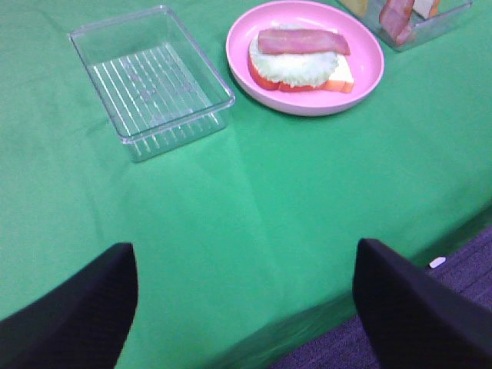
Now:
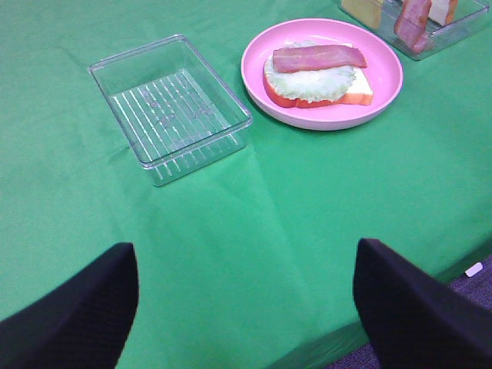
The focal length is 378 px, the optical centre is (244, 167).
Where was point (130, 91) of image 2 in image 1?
[111, 61]
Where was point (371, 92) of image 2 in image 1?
[352, 80]
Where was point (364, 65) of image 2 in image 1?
[348, 53]
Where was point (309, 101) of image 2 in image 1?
[292, 85]
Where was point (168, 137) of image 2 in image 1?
[148, 112]
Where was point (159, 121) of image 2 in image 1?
[140, 95]
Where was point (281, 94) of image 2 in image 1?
[265, 76]
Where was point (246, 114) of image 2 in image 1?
[228, 93]
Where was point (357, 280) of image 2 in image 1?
on the gripper
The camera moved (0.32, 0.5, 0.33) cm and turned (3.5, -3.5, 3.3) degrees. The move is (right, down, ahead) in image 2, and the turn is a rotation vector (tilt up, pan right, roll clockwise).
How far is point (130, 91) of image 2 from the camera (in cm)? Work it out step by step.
Match in image 1: (111, 61)
Lens distortion: small
Corrected for the turn = (111, 61) rotated by (-3.5, 3.5, -3.3) degrees = (133, 94)
Shift in x = 133 - 130 = 3 px, too small to triangulate
Depth by eye ≈ 52.4 cm
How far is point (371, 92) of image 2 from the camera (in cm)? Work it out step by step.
Match in image 1: (352, 80)
Lens distortion: small
Corrected for the turn = (352, 80) rotated by (-3.5, 3.5, -3.3) degrees = (371, 96)
Shift in y = 96 - 92 = 4 px, too small to triangulate
Depth by eye ≈ 48.3 cm
